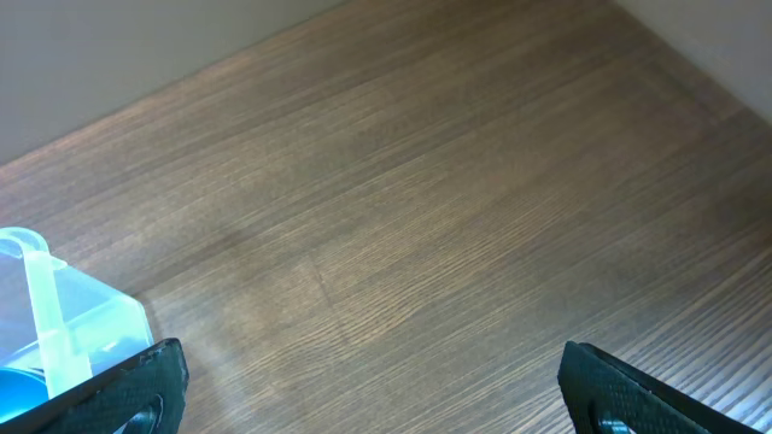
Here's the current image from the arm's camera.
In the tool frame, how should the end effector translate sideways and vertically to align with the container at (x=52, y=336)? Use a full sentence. The gripper should go 19.4 centimeters to the left and 8.8 centimeters down.
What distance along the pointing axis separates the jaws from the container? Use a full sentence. Projected onto the approach axis, the distance from the fingertips to the container comes to 10.4 centimeters.
